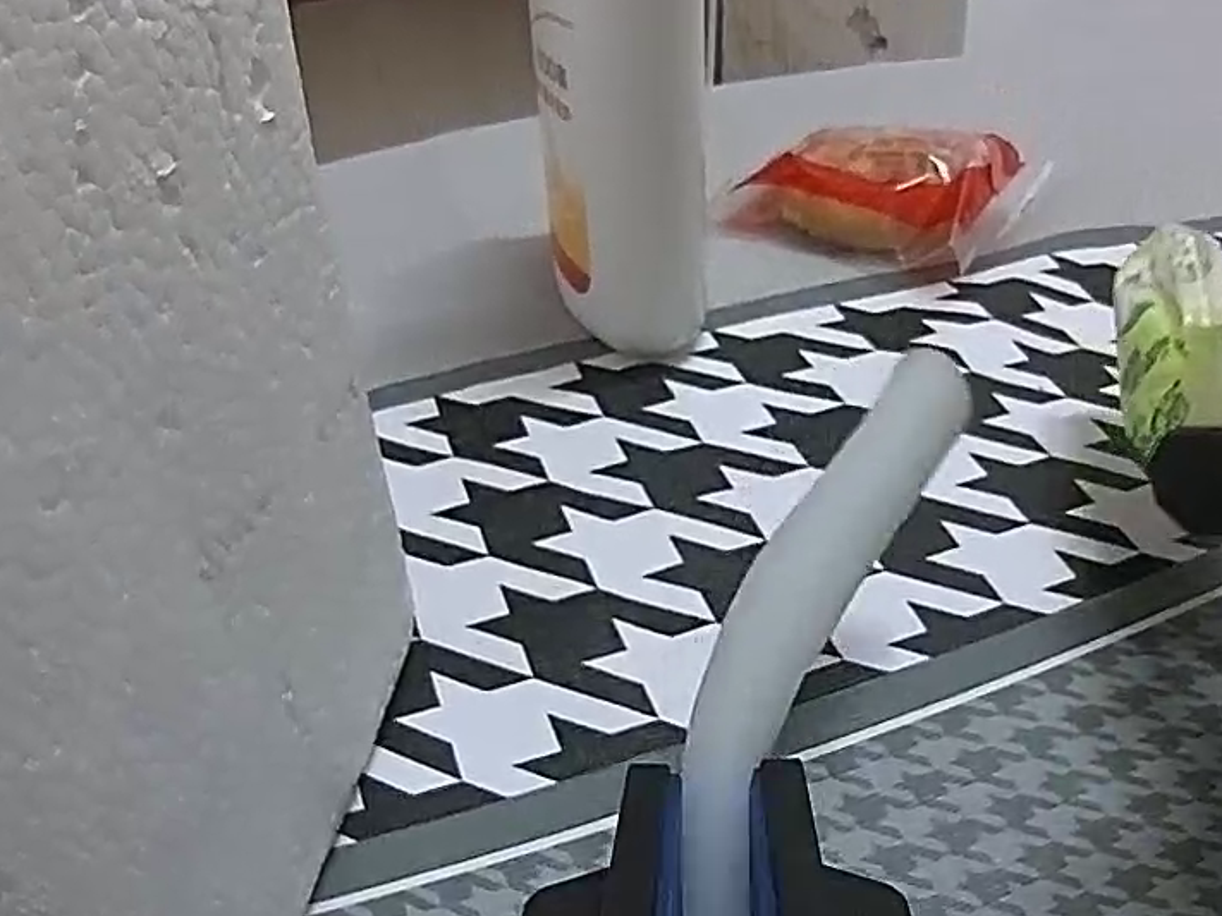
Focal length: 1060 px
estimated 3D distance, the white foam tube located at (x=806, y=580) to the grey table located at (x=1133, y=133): 336 mm.
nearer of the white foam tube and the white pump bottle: The white foam tube.
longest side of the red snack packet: 80 mm.
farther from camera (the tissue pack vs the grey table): The grey table.
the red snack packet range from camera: 287 mm.
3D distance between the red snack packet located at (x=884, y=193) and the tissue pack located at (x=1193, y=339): 126 mm.
